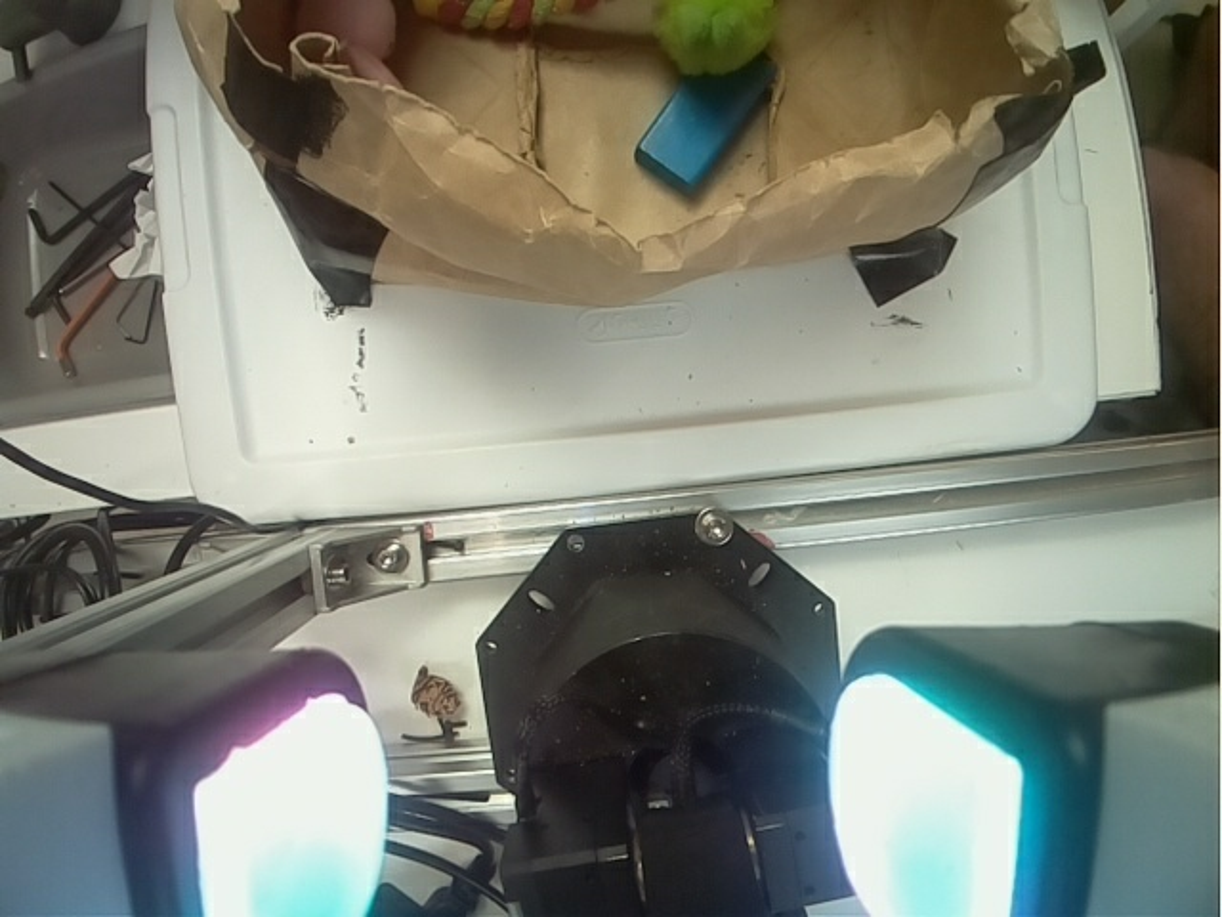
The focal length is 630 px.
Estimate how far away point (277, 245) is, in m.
0.278
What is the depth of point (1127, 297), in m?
0.260
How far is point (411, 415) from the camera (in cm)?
27.3
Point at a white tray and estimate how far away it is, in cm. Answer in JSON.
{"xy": [669, 371], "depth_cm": 26.9}
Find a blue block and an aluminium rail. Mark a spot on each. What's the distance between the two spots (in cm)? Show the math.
Blue block: pixel (705, 123), depth ≈ 25.4 cm
Aluminium rail: pixel (501, 553), depth ≈ 27.1 cm
Difference across the image ≈ 19.7 cm
Depth difference = 27.1 - 25.4 = 1.7 cm
Distance = √(difference across the image² + depth difference²) = √(19.7² + 1.7²) = 19.8 cm
